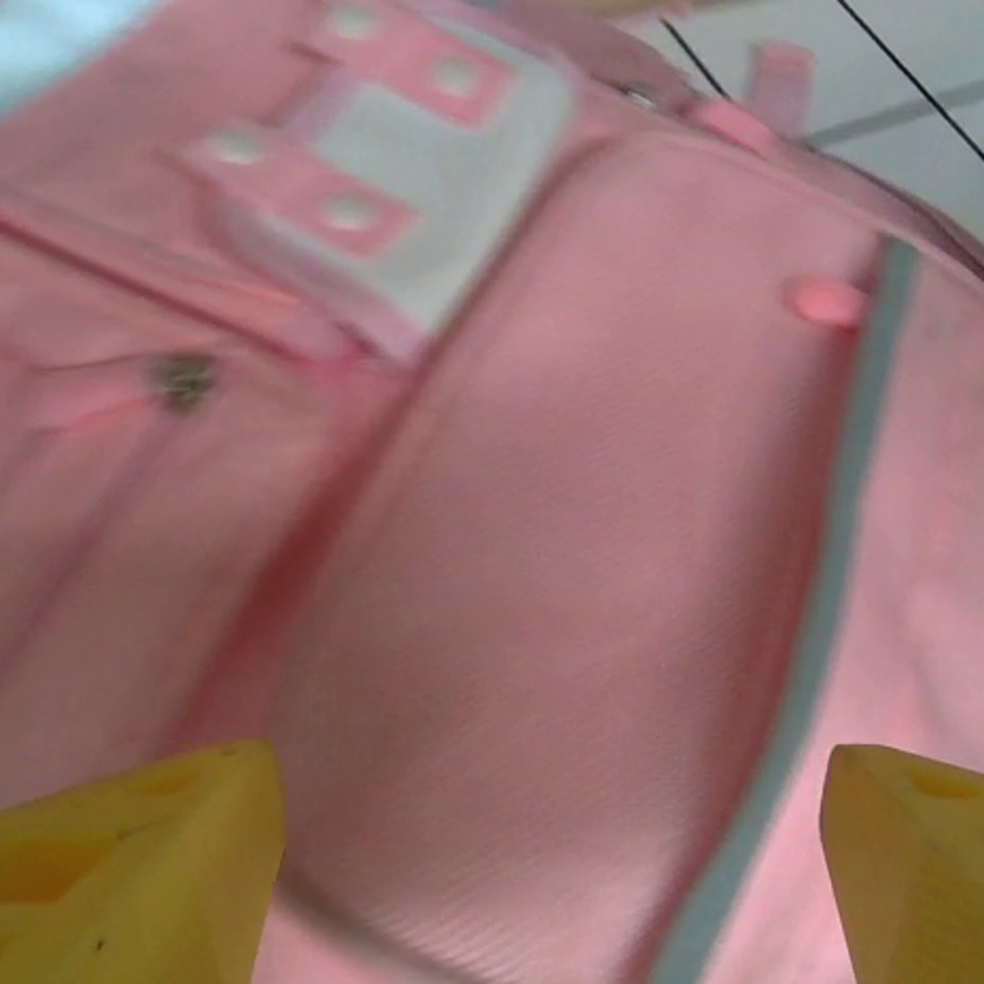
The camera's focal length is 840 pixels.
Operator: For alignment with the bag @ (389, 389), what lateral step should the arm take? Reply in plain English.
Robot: It comes to 3.7 cm to the left.
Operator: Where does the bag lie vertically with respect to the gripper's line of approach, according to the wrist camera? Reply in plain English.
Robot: I'd say 0.5 cm up.
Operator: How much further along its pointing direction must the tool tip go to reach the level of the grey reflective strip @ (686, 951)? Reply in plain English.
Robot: The grey reflective strip @ (686, 951): 2.7 cm.
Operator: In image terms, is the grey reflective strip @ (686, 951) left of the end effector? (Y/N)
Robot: N
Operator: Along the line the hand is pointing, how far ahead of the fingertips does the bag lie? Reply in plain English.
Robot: Around 11.5 cm forward.
